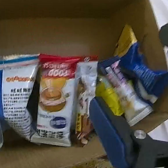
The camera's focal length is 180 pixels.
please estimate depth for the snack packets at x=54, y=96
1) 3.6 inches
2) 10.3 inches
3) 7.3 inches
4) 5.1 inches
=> 3) 7.3 inches
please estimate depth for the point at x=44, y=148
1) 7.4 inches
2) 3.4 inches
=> 1) 7.4 inches
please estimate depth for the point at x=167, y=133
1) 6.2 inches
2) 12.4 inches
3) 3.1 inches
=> 2) 12.4 inches
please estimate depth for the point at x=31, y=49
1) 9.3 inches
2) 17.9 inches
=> 1) 9.3 inches
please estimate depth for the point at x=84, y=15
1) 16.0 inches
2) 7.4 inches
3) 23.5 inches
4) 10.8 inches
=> 4) 10.8 inches
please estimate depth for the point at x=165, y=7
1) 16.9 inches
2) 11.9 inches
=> 1) 16.9 inches
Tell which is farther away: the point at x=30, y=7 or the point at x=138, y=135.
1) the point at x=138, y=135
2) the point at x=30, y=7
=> 2) the point at x=30, y=7
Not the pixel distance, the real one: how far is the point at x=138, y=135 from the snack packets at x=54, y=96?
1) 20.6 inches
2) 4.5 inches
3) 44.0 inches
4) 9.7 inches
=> 2) 4.5 inches
